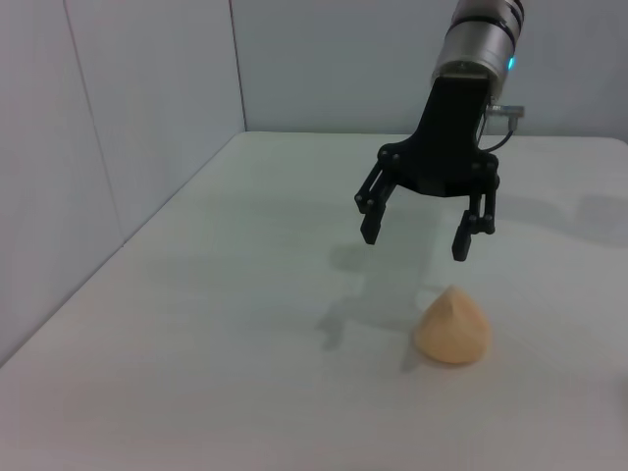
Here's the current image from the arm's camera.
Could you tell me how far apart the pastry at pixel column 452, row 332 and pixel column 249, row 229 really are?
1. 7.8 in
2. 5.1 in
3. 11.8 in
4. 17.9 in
3
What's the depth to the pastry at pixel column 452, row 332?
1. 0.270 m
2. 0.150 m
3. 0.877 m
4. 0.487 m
4
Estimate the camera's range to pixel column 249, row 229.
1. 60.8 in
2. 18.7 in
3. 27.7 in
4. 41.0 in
3
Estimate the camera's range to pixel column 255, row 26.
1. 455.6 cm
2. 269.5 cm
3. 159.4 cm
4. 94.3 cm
4
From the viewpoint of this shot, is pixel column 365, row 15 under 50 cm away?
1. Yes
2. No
2
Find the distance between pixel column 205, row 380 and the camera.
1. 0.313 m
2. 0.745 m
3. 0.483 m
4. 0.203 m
3
